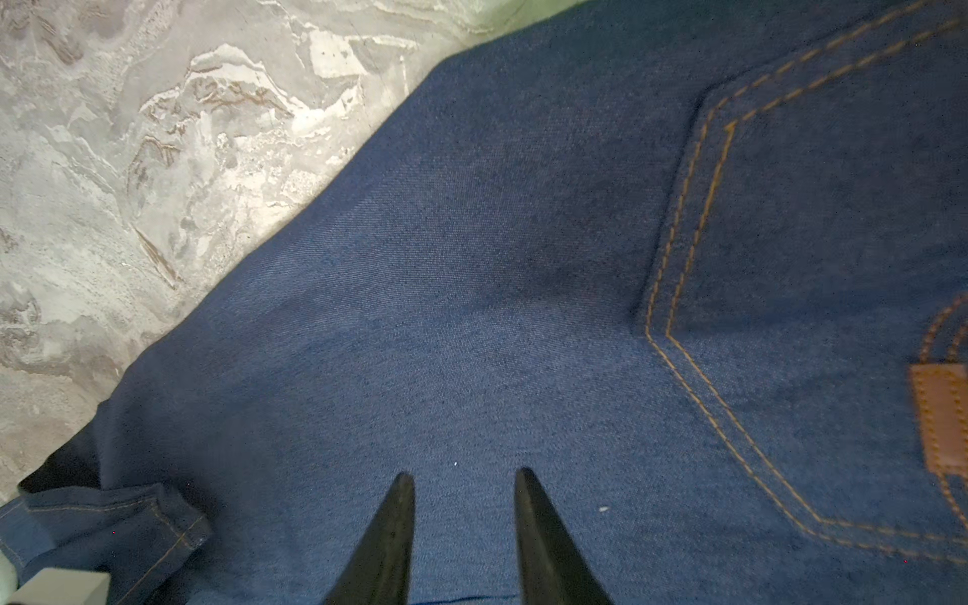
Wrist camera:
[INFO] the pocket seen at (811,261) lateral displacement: Right 4 in
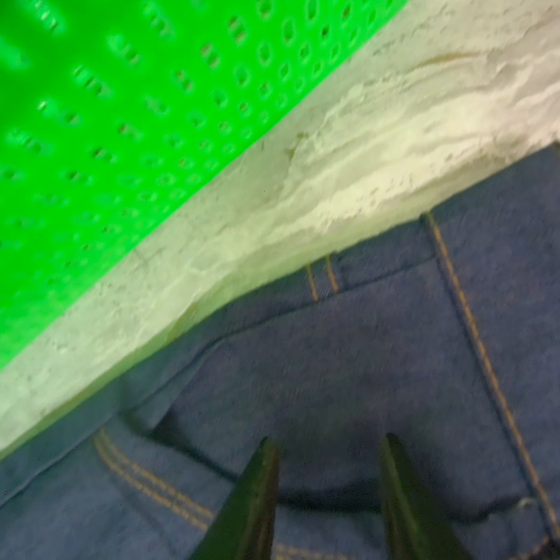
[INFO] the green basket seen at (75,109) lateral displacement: Left 2 in
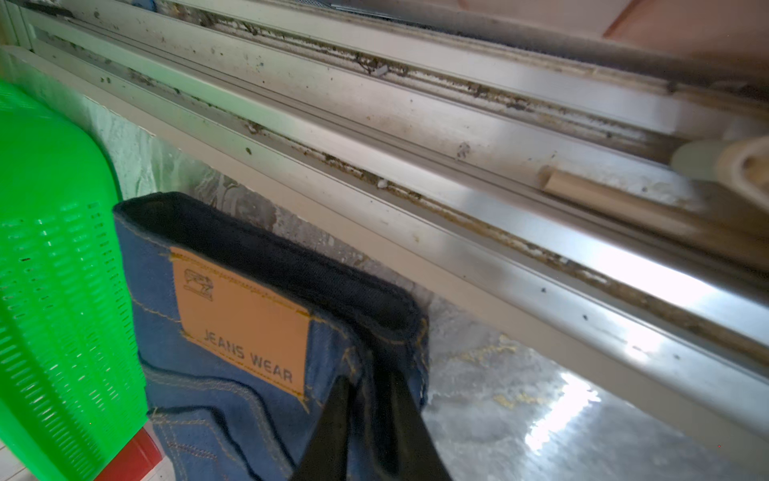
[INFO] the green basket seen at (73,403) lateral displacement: Left 9 in
